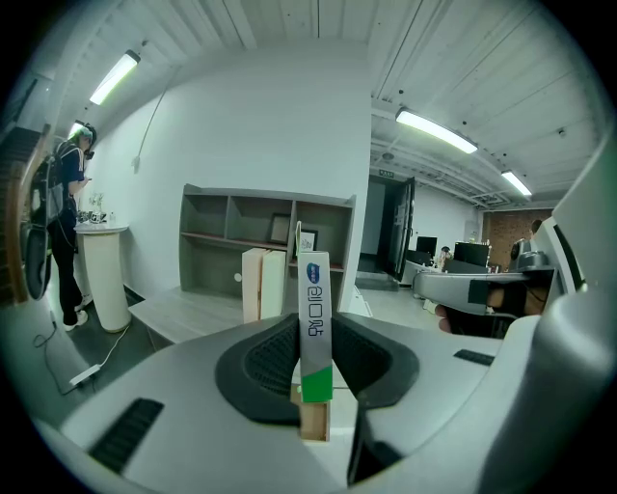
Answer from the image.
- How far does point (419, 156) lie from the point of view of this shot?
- 1.957 m
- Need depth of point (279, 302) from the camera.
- 0.542 m
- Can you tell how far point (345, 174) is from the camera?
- 0.655 m
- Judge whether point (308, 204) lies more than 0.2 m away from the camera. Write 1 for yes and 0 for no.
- 1
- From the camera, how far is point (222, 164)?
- 0.661 m
